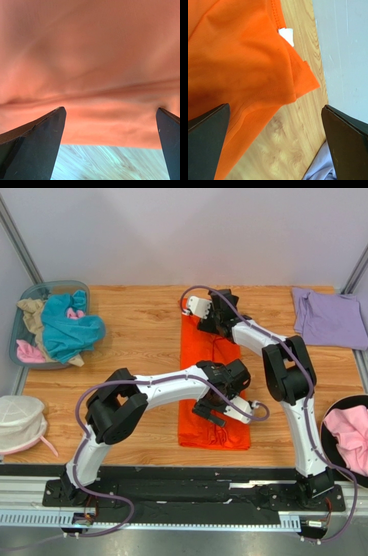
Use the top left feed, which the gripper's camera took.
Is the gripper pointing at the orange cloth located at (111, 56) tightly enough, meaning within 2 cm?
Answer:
nope
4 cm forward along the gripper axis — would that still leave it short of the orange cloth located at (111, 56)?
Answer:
nope
